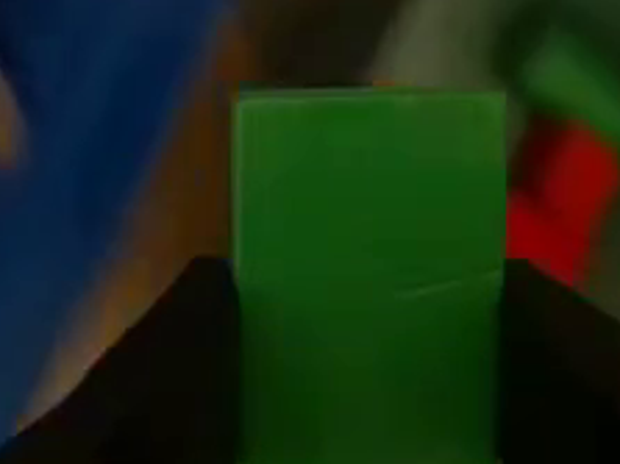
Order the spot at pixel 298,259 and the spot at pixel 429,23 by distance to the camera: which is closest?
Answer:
The spot at pixel 298,259.
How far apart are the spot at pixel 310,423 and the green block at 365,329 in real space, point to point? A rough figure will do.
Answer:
12 mm.
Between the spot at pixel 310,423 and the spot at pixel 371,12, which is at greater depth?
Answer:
The spot at pixel 371,12.
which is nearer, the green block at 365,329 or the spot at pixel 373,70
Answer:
The green block at 365,329.
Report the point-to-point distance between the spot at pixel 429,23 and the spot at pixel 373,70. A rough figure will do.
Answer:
30 mm.
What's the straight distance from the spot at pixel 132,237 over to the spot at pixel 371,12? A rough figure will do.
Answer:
129 mm.
